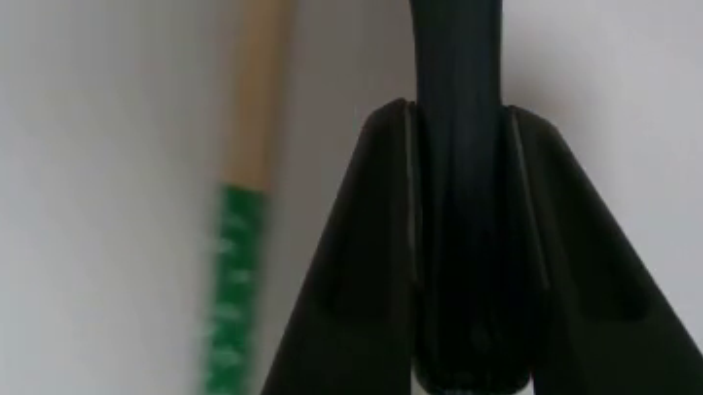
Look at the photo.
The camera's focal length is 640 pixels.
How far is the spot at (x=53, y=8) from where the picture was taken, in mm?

~211mm

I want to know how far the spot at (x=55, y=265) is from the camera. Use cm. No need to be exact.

~21cm

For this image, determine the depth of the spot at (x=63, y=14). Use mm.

~211mm

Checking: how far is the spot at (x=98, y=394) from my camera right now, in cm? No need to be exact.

~21cm

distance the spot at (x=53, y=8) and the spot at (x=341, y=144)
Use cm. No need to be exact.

~10cm

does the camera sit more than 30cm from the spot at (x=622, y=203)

No

